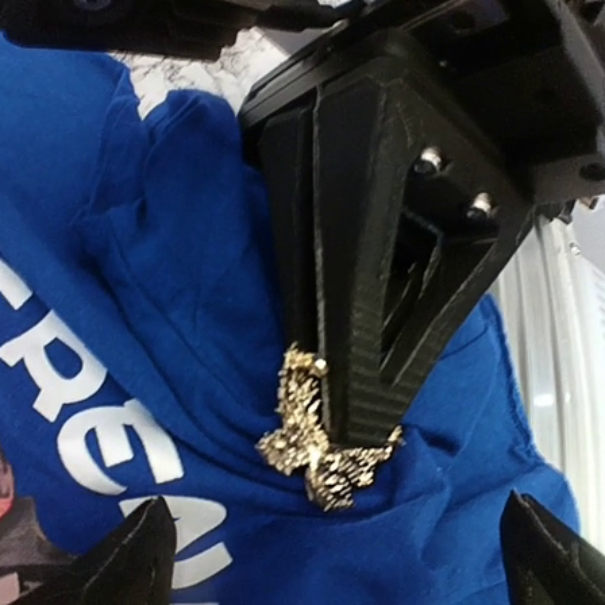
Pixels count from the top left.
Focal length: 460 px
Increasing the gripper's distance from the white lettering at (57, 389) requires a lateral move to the right.
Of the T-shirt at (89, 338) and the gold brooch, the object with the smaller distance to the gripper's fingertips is the gold brooch.
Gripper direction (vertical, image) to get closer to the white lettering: up.
